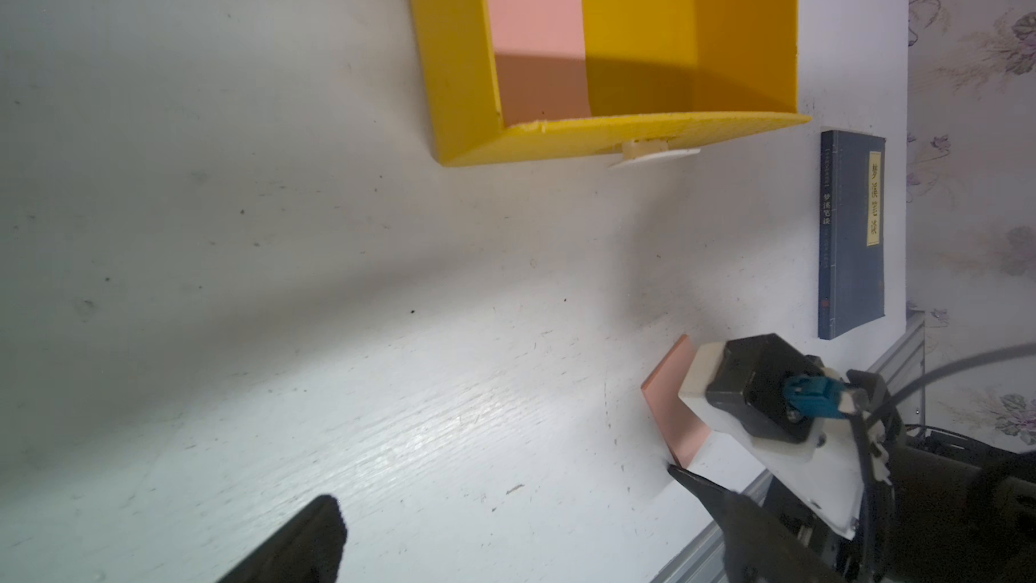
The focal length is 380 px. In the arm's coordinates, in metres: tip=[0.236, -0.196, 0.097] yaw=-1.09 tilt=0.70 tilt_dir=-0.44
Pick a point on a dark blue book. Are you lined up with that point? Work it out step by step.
Dark blue book: at (851, 205)
Where the gripper would land, going straight down: (429, 408)
Gap right in the picture ~ 0.422 m
Gap up in the picture ~ 0.114 m
Picture right, in the arm's axes = (cos(yaw), sin(yaw)) = (cos(-1.09), sin(-1.09)) = (0.462, -0.887)
Picture up, in the arm's axes = (-sin(yaw), cos(yaw)) = (0.887, 0.462)
Move = gap right * picture right + gap up * picture up = 0.422 * (0.462, -0.887) + 0.114 * (0.887, 0.462) = (0.296, -0.322) m
New position = tip + move = (0.236, -0.196) + (0.296, -0.322) = (0.532, -0.518) m
Distance to move = sqrt(0.296**2 + (-0.322)**2) = 0.437 m
Lined up (within 0.02 m)? 0.437 >= 0.02, so no
